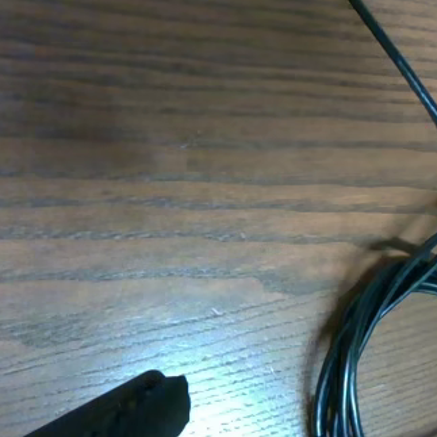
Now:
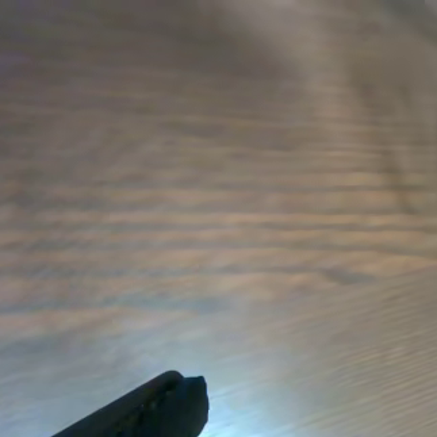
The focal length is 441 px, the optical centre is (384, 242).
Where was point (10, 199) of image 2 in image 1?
out of view
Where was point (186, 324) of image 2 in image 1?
[9, 362]
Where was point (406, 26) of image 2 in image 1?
out of view
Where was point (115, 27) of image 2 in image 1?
out of view
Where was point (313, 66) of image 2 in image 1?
out of view
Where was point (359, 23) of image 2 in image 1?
out of view
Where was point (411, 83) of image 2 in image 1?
out of view
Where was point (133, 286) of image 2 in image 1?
out of view
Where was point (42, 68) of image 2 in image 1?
out of view
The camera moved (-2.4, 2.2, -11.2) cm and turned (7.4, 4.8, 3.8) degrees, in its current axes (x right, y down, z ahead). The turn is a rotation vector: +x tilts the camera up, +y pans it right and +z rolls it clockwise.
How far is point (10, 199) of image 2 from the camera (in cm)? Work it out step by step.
Same point in image 1: out of view, so can't triangulate
Estimated depth ≈ 20.1 cm
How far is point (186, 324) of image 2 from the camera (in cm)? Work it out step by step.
Same point in image 1: (9, 362)
Lens distortion: too large to triangulate
Estimated depth ≈ 23.9 cm
